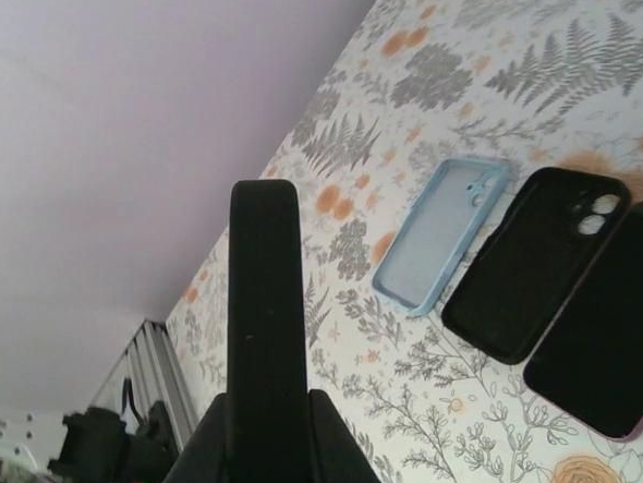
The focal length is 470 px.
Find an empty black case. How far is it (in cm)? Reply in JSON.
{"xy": [538, 262], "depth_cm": 34.6}
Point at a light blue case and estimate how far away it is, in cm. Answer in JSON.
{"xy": [440, 234], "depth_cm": 43.0}
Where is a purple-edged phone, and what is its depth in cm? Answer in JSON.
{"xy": [638, 316], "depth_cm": 28.1}
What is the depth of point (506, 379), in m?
0.33
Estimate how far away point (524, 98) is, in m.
0.43
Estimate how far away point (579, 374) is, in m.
0.29
